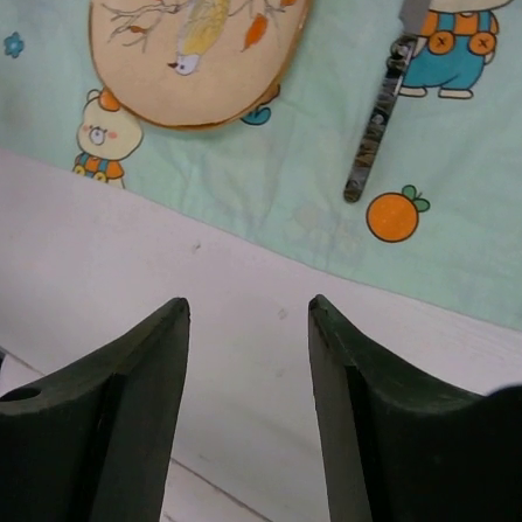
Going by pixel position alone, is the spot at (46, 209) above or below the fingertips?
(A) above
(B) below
A

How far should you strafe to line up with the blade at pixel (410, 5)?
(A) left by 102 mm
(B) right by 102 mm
B

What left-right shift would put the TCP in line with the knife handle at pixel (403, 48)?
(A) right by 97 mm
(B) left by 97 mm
A

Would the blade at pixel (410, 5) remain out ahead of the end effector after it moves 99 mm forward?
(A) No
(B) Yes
B

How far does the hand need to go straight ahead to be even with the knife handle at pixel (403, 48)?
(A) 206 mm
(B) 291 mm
A

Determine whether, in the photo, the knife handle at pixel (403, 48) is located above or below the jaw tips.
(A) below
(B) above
B

